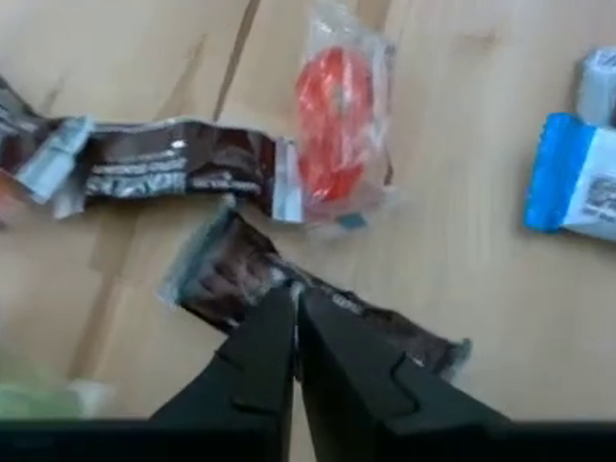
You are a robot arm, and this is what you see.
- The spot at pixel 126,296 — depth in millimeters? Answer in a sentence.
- The estimated depth of the spot at pixel 126,296 from the camera is 140 mm.
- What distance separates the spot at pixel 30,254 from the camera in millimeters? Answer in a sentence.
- Judging by eye, the spot at pixel 30,254 is 142 mm from the camera.
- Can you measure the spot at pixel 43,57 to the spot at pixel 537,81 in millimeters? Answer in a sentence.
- From the spot at pixel 43,57 to the spot at pixel 537,81 it is 161 mm.
